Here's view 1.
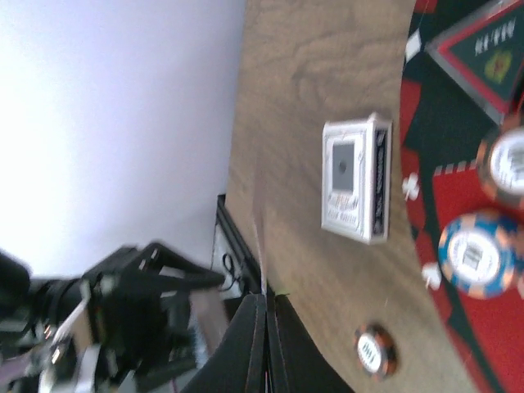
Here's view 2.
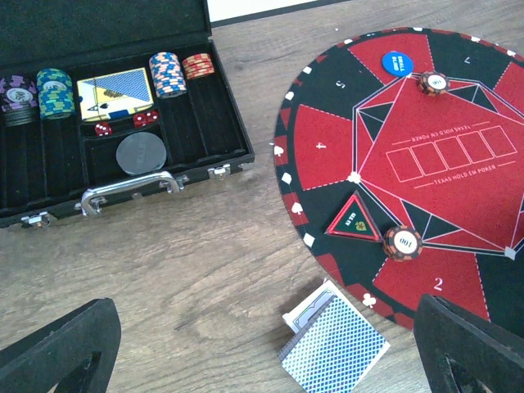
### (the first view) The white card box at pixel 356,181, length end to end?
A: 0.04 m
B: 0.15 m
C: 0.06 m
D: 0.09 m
D

